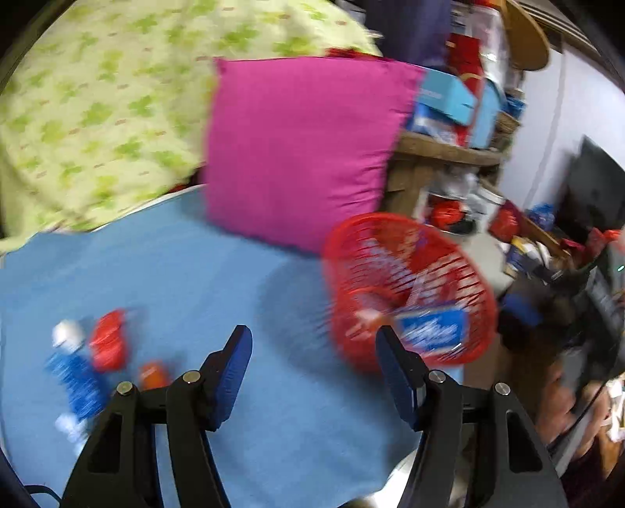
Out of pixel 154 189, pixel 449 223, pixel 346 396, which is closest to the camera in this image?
pixel 346 396

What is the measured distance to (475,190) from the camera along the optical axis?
3.302 ft

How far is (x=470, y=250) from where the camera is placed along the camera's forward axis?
4.448 ft

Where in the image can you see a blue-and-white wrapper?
(76,381)

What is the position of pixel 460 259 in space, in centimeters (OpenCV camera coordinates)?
(22.7, -1.5, 31.9)

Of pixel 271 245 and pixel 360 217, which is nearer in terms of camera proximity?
pixel 360 217

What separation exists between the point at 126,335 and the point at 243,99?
42.5cm

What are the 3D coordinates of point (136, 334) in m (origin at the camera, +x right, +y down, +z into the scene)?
(-0.269, 0.100, 0.285)

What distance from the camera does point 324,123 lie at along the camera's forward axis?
11.76 inches

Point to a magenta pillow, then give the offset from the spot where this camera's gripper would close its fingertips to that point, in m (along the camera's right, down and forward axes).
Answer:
(301, 149), offset (-0.016, -0.211, 0.192)

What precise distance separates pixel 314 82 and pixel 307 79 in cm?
1.4

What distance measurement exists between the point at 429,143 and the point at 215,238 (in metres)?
0.504

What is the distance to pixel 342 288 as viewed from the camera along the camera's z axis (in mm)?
226

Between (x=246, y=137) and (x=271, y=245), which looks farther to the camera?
(x=271, y=245)

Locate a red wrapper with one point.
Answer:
(108, 344)

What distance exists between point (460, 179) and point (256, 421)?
1.246 m

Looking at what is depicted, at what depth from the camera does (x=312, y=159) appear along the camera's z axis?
1.066ft

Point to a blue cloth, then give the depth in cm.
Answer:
(164,266), 39.6 cm

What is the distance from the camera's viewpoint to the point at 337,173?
12.87 inches

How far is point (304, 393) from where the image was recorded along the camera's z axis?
27.2 centimetres

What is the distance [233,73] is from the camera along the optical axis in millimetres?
315
